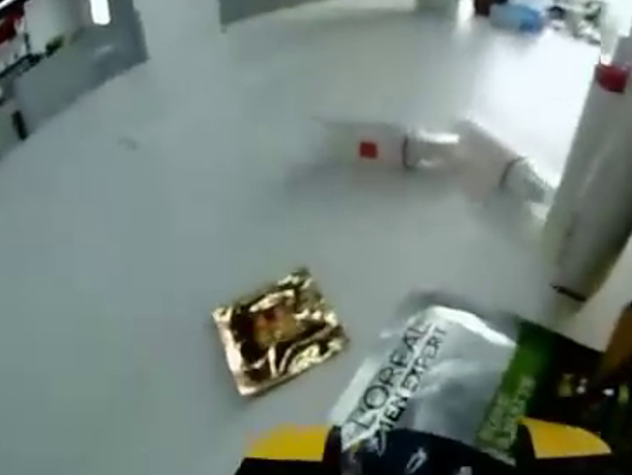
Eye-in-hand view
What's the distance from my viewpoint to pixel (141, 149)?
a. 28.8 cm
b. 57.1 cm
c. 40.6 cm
c
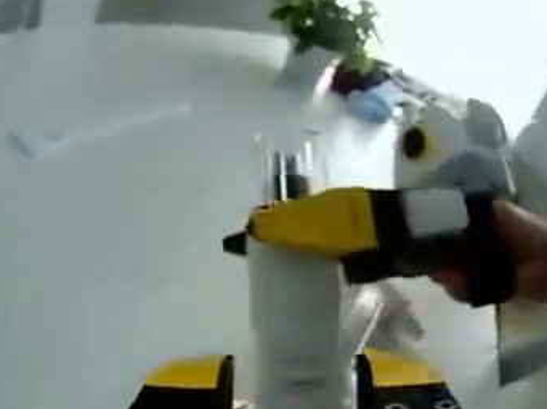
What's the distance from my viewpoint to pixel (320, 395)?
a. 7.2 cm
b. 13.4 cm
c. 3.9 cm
b
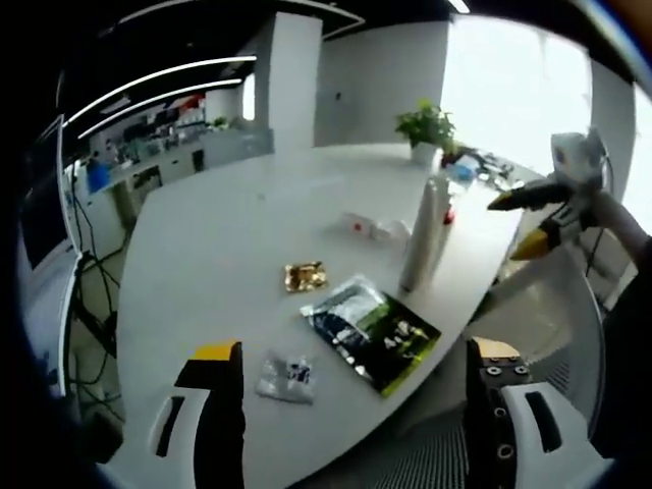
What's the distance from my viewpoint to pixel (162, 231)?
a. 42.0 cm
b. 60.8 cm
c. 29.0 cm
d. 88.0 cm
a
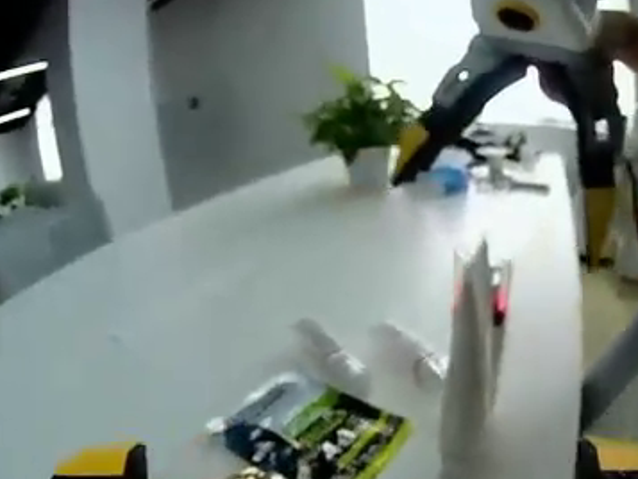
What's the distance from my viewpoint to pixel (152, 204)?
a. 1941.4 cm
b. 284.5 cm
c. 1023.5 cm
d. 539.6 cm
b
